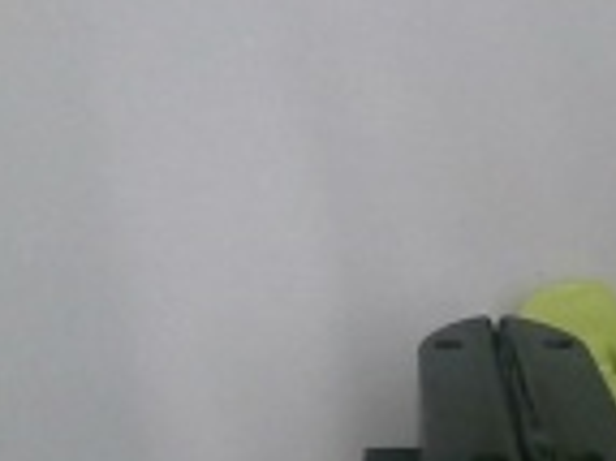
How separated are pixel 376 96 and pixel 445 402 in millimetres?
56

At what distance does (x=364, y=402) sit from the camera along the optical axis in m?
0.11

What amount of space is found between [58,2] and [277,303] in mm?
54

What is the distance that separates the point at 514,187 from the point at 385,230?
0.02 m

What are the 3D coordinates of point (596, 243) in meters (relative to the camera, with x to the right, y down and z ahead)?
(0.036, 0.002, 0.115)

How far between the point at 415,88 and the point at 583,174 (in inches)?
0.98

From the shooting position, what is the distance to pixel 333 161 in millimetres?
124

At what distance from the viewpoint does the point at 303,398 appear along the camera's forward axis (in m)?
0.11

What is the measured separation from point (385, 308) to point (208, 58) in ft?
0.14

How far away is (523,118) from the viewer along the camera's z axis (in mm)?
122

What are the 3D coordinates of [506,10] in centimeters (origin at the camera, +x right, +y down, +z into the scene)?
(2.7, -2.9, 12.8)

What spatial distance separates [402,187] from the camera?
0.398ft

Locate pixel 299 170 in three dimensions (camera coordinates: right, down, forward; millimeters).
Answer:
(-1, -8, 124)

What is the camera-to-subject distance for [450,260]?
11.7 cm

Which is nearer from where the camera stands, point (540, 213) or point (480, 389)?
point (480, 389)

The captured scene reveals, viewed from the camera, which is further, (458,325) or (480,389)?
(458,325)

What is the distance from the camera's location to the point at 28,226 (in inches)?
4.97

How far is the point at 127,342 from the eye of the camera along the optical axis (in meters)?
0.12

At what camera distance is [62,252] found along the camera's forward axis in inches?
4.89
